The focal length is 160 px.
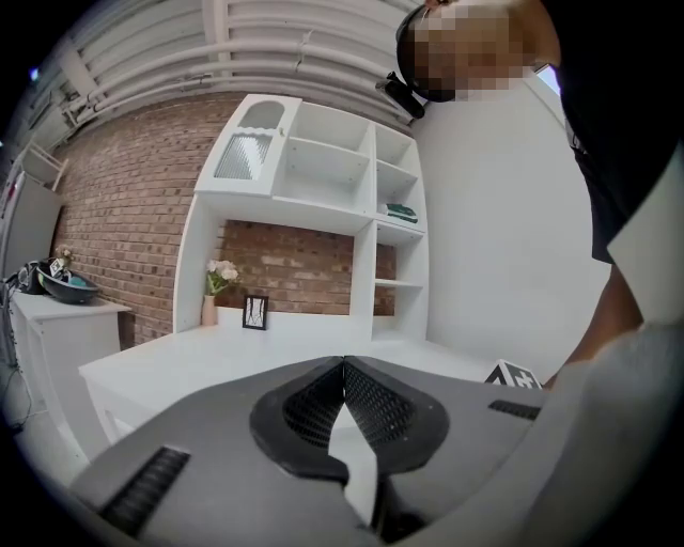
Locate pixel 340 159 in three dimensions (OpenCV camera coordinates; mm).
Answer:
(-17, -569, 716)

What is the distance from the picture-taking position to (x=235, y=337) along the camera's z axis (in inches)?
20.54

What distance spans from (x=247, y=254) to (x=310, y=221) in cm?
38.7

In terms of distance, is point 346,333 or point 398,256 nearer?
point 346,333

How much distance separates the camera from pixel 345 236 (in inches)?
37.72

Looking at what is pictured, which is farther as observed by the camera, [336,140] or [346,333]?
[336,140]

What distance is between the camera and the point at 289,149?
64.3cm

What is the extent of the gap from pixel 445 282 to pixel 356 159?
91.7 centimetres

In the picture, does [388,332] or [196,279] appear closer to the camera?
[196,279]

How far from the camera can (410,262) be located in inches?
32.44

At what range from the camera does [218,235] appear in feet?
2.43

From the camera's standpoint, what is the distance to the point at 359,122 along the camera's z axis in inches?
29.34

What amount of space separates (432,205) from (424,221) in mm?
526

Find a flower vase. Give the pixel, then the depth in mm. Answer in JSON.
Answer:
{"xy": [212, 305], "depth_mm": 600}

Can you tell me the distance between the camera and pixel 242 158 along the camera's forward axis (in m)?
0.51

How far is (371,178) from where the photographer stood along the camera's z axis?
68.7 centimetres

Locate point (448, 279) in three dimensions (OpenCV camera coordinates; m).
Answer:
(0.685, 0.046, 0.950)

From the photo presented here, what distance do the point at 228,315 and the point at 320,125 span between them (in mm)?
1175
